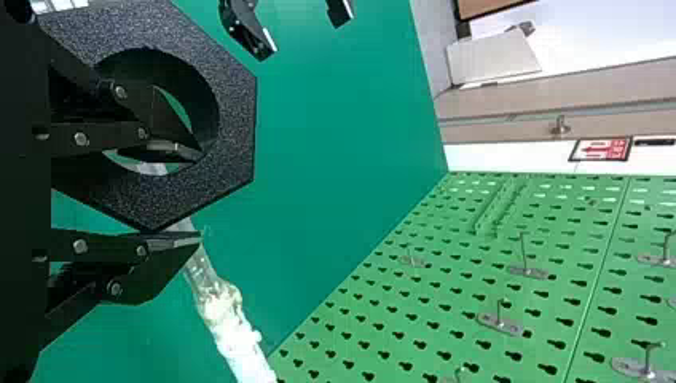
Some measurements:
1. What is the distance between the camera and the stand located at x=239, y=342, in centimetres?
34.6
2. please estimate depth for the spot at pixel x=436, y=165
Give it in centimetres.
115.1
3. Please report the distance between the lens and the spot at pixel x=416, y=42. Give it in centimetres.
103.9
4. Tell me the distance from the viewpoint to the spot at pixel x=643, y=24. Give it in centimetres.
193.2
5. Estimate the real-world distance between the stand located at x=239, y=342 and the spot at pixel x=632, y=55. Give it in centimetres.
263.0
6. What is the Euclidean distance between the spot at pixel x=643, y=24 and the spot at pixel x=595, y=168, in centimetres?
146.5
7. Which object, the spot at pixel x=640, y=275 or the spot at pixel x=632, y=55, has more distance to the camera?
spot at pixel x=632, y=55
